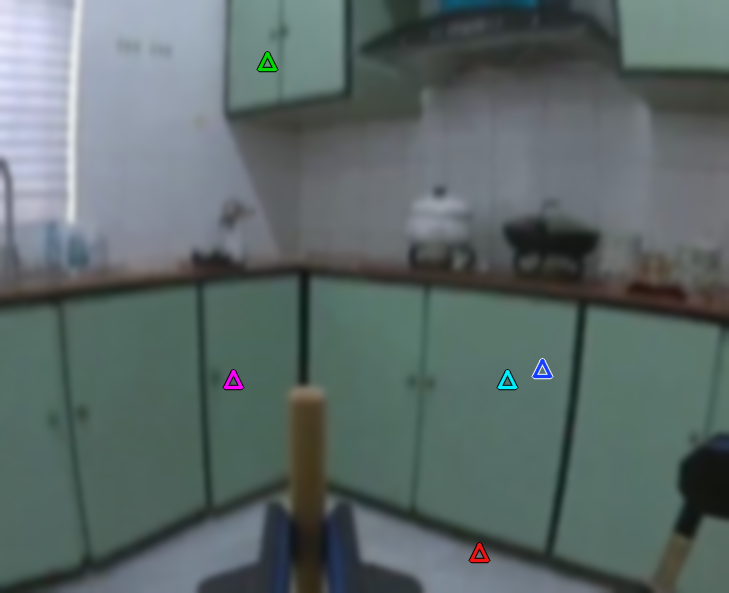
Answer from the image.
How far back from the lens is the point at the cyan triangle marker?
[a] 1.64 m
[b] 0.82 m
a
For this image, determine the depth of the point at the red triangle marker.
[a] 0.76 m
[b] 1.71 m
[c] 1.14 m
b
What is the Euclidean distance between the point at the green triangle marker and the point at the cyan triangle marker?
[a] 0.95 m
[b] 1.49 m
b
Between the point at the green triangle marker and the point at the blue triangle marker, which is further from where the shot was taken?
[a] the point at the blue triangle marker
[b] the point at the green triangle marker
b
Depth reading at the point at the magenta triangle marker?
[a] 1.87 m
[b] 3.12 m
a
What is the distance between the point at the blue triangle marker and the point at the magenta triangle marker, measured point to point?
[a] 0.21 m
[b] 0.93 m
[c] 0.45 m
b
